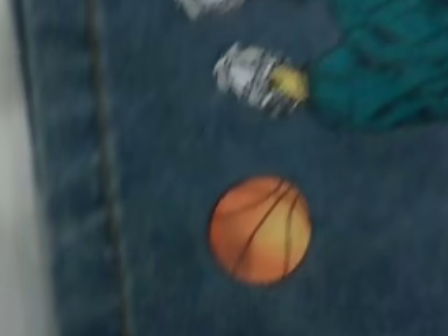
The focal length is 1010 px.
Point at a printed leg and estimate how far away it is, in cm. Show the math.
Position in the image: (266, 81)
Opposite edges: (222, 58), (303, 101)
Size in the image = √((303 - 222)² + (101 - 58)²) = 92 px
Actual size ≈ 2.4 cm
Depth = focal length · actual size / size in the image = 1010 · 2.4 / 92 = 26.3 cm
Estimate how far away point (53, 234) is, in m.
0.236
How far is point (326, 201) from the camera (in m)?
0.260
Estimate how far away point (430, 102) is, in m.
0.263
